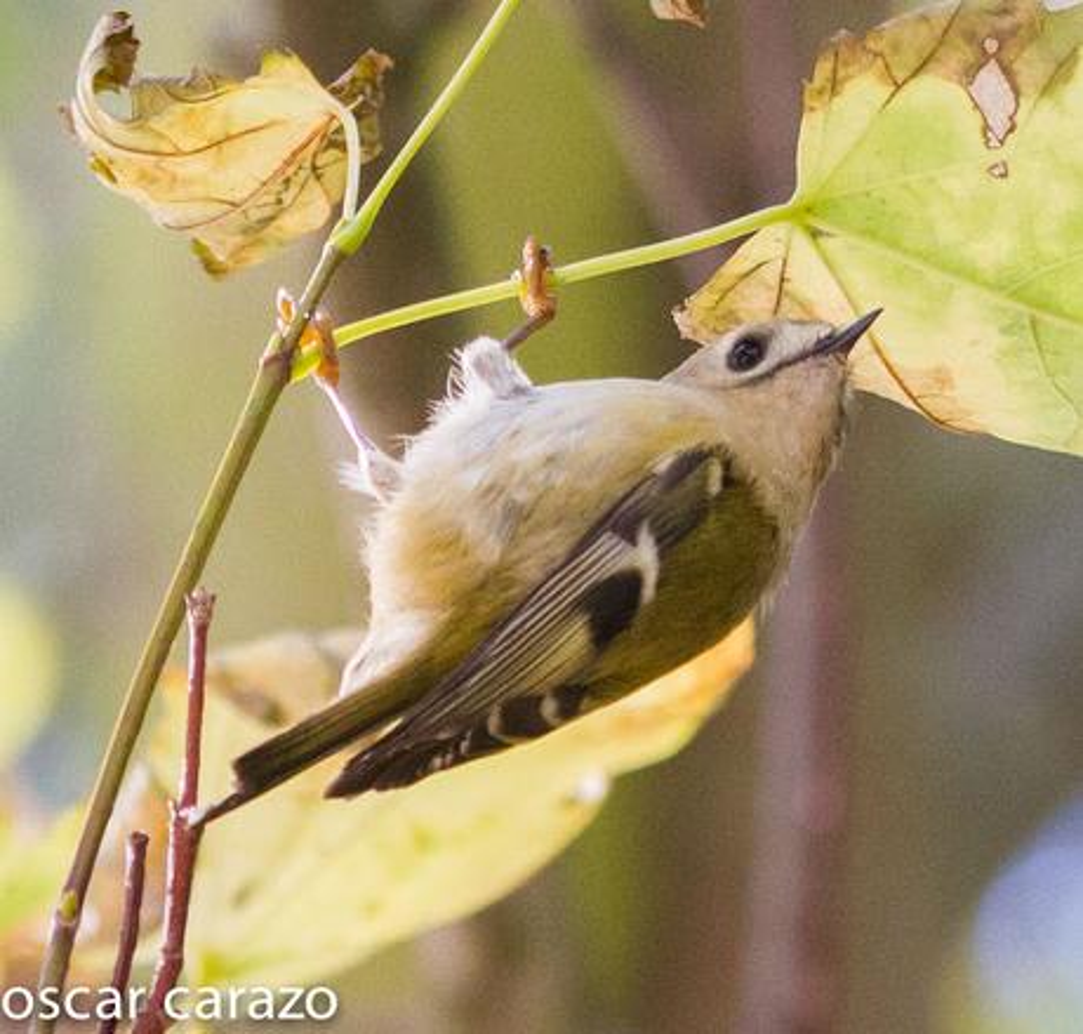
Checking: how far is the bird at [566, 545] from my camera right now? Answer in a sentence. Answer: From the lens, the bird at [566, 545] is about 31.1 centimeters away.
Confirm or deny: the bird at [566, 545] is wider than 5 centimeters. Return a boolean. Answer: false
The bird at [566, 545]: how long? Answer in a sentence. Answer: The actual length of the bird at [566, 545] is close to 8.8 centimeters.
